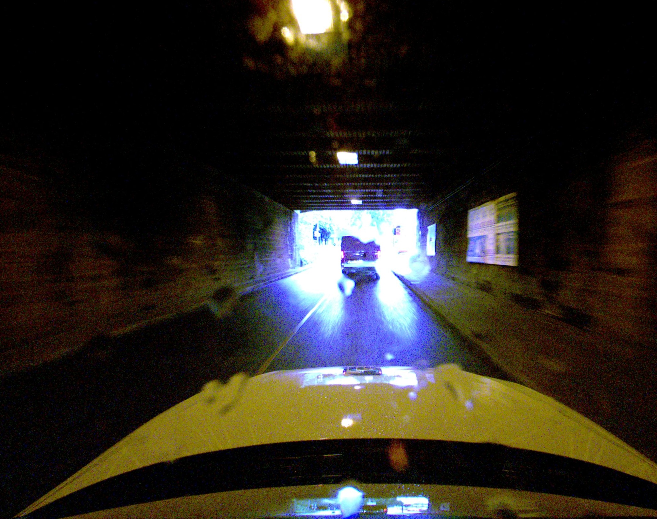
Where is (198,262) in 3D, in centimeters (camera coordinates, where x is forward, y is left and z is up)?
(995, 383, -8)

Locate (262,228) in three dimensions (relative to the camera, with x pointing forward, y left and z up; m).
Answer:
(16.07, 3.17, 1.53)

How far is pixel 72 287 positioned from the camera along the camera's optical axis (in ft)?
19.4

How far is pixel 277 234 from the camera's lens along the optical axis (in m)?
18.6

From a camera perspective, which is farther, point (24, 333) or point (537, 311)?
point (537, 311)

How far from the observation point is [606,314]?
4342mm

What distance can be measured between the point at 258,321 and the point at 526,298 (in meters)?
5.87

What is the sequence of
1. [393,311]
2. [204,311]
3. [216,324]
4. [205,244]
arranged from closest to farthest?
[216,324] → [393,311] → [204,311] → [205,244]

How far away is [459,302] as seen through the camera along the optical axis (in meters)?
7.77

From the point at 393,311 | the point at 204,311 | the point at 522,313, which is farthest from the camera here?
the point at 204,311

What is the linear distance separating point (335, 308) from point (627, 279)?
5.85m

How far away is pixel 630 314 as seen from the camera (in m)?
3.91

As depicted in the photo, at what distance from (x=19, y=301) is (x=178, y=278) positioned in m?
3.89

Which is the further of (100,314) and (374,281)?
(374,281)

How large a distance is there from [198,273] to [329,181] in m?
6.89

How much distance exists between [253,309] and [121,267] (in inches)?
117

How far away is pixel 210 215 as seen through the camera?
10.8 metres

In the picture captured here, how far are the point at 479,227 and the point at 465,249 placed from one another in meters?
1.73

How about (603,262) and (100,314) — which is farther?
(100,314)

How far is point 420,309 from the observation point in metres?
7.72

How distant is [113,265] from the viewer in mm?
6810

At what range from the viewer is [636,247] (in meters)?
3.81

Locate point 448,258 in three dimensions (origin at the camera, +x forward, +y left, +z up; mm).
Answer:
(13446, -5325, 31)
